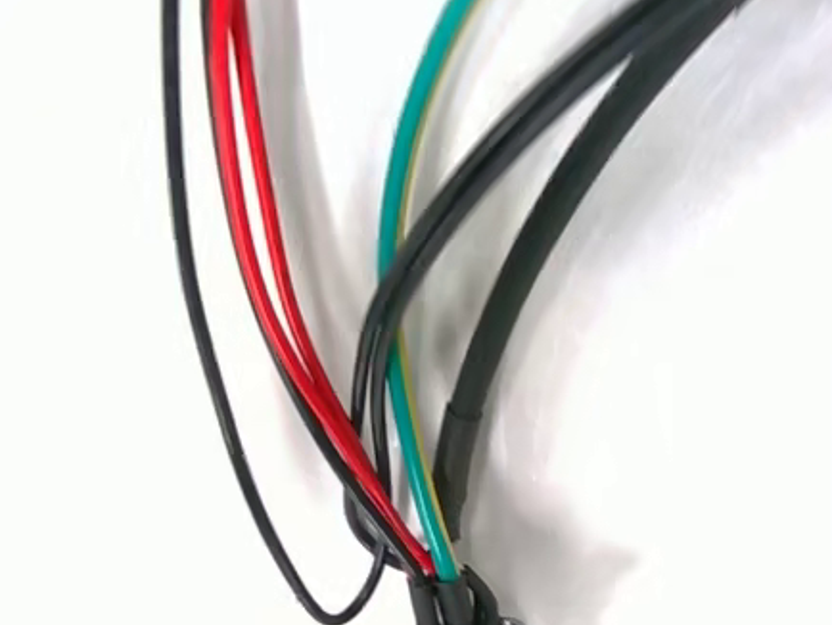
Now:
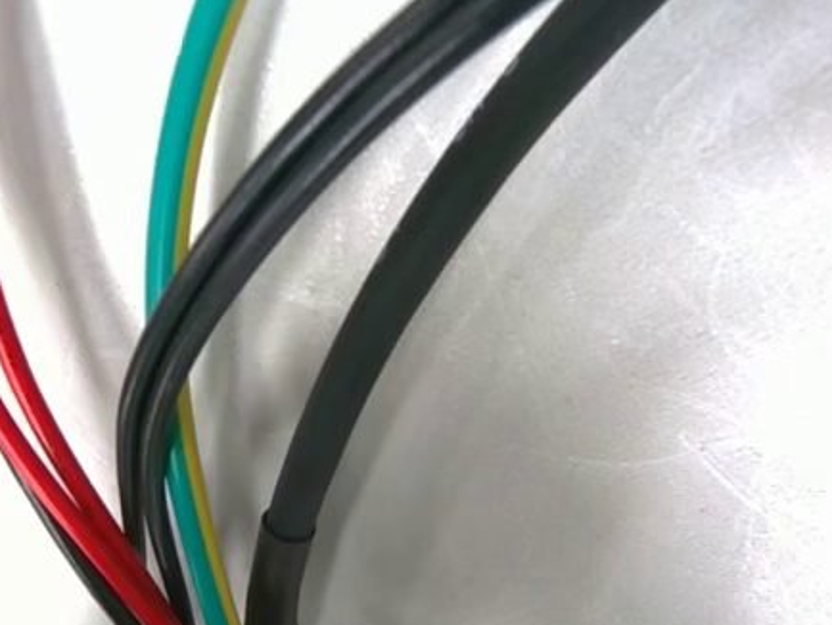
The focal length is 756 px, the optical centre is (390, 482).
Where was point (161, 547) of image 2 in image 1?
[379, 437]
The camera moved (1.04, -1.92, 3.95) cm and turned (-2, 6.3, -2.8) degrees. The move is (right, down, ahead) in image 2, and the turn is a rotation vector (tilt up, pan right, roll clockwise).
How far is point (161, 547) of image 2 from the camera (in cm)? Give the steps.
In image 1: (379, 437)
Lens distortion: small
Without the rotation = (379, 437) rotated by (2, -6.3, 2.8) degrees = (298, 407)
Shift in y = 407 - 547 = -140 px
Pixels from centre = 407 - 482 = -75 px
Depth = (focal length * move down - pixels from centre * move ahead) / shift = (756 * (-1.92) - (-75) * 3.95) / (-140) = (-1451.52 - (-296.25)) / (-140) = -1155.27 / (-140) = 8.3 cm
